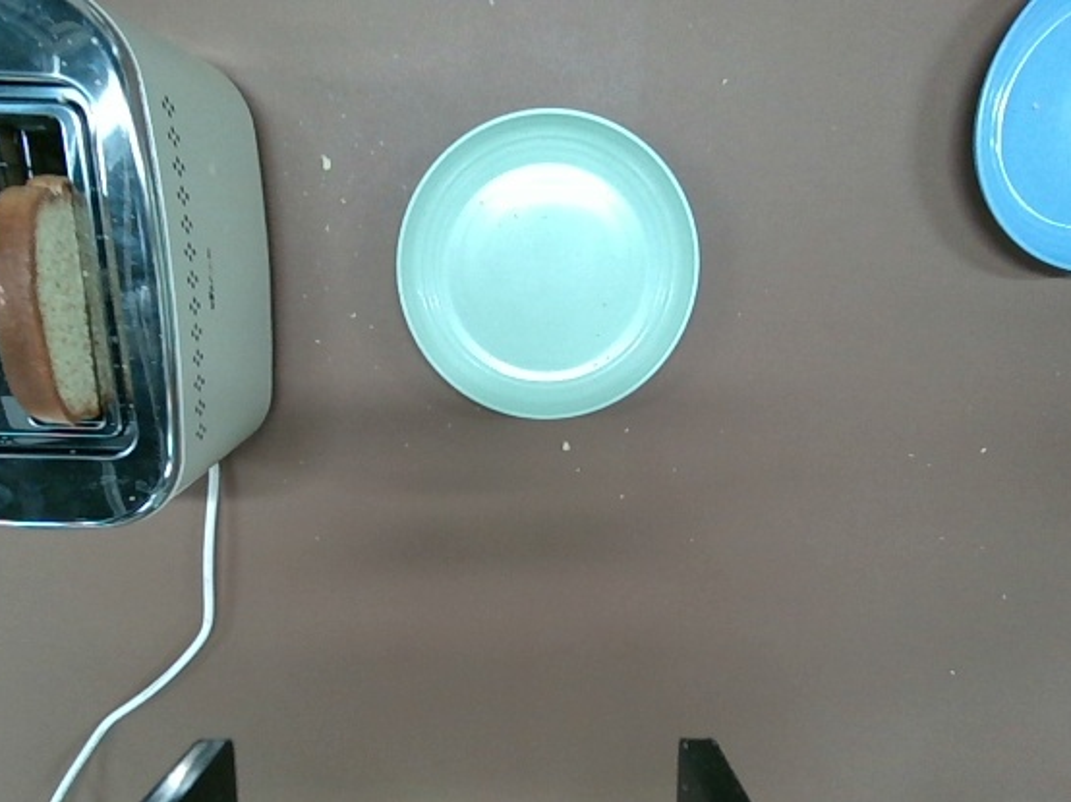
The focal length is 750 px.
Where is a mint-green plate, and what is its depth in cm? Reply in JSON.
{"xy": [549, 240], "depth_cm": 50.3}
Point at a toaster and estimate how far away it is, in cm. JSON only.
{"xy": [26, 87], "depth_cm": 31.4}
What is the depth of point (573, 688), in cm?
61.7
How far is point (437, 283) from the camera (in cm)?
50.6
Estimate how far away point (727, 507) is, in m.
0.569
